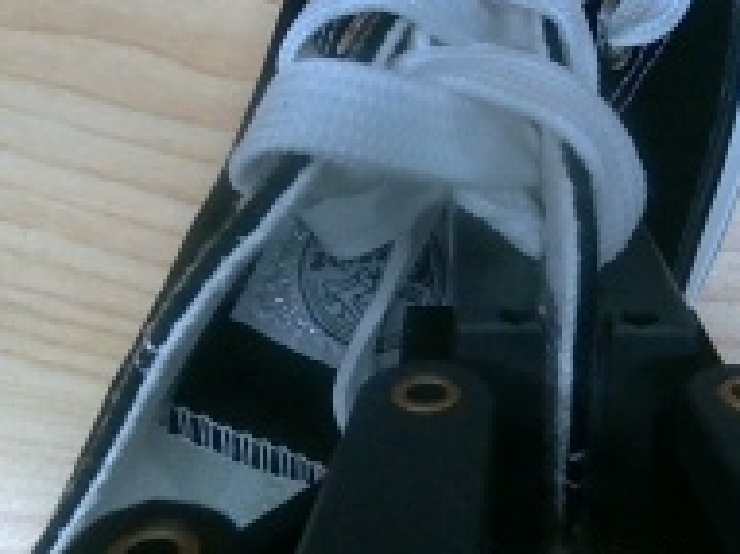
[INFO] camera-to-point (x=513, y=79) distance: 9 centimeters
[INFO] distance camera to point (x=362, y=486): 6 centimeters
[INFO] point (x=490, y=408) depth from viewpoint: 7 centimeters
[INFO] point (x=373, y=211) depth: 11 centimeters
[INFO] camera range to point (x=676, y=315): 8 centimeters
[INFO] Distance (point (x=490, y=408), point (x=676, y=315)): 2 centimeters
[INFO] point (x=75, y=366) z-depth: 17 centimeters
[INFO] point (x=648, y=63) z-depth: 13 centimeters
